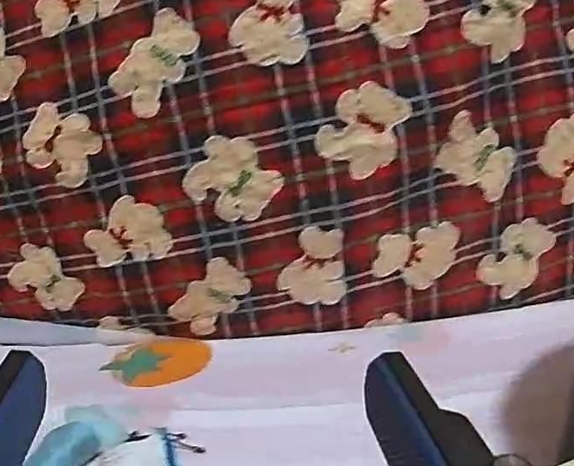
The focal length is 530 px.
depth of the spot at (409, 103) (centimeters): 39.1
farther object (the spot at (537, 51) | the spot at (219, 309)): spot at (219, 309)
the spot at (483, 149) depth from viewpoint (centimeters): 41.0
